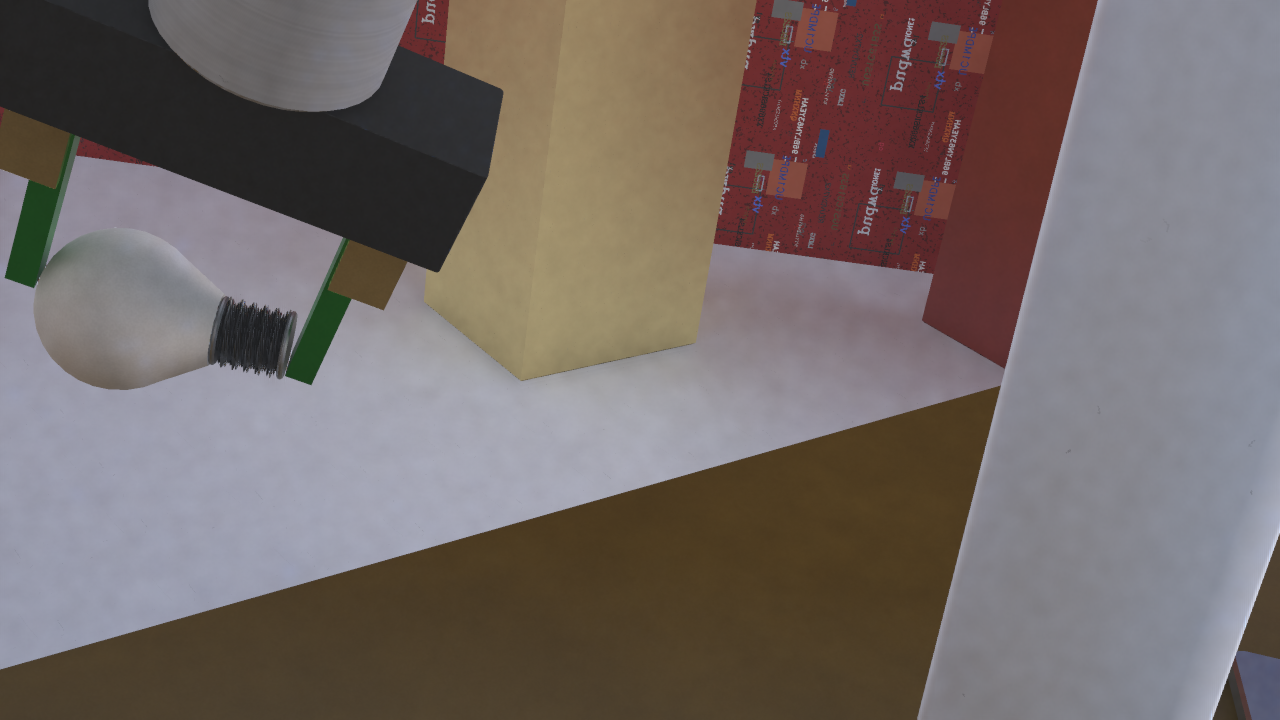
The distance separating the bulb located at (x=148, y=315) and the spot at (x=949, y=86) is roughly 8 ft.
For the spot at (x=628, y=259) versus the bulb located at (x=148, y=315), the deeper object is the spot at (x=628, y=259).
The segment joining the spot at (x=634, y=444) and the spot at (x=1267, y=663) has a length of 5 ft.
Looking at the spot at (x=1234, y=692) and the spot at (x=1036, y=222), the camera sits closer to the spot at (x=1234, y=692).
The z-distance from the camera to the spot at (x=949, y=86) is 10 ft.
